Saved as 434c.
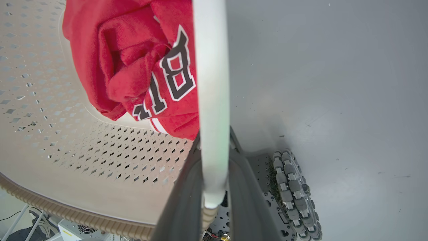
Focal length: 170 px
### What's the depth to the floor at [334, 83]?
I'd say 39.4 cm.

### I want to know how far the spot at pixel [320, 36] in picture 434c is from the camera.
Maybe 36.0 cm.

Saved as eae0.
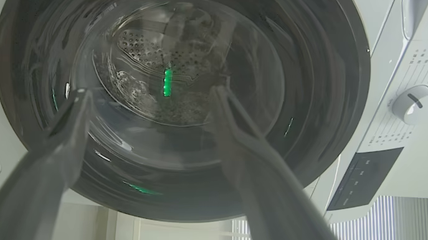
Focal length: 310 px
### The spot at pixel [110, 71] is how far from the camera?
Somewhere near 46.6 cm.

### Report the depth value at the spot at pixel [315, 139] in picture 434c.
Somewhere near 46.6 cm.

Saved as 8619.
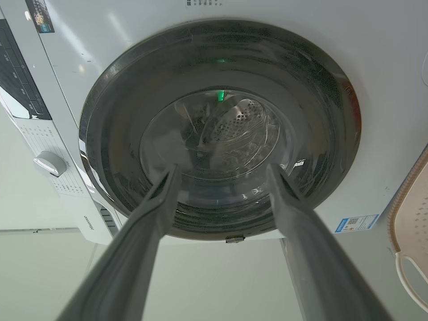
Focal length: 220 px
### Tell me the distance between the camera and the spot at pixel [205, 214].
53.5 cm or so.

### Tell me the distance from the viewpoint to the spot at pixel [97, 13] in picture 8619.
It's 28.1 cm away.

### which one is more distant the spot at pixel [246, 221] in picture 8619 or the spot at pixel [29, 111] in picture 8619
I'd go with the spot at pixel [246, 221] in picture 8619.

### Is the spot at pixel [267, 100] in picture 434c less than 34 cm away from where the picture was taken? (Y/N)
N.

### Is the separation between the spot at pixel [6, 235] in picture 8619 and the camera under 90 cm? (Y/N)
N.

